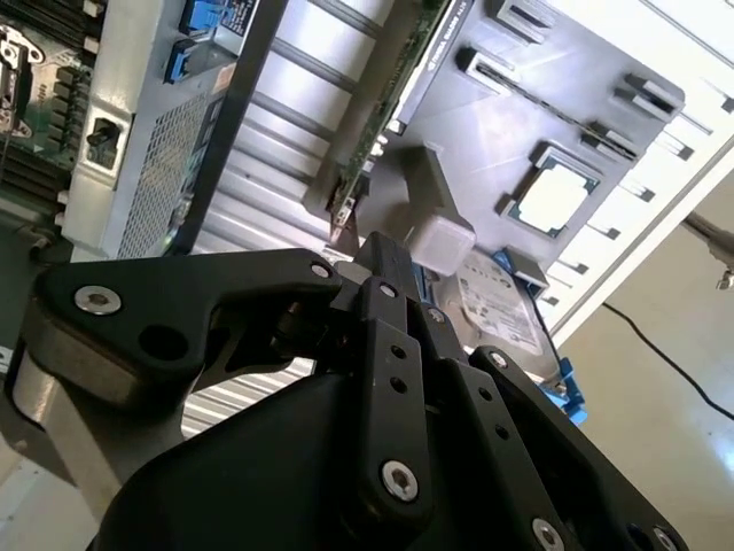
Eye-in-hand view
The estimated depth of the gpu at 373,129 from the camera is 11 inches.
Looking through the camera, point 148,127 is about 8 inches away.
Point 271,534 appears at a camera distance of 2 inches.
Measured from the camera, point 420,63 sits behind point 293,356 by 5 inches.
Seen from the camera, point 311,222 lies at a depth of 15 inches.
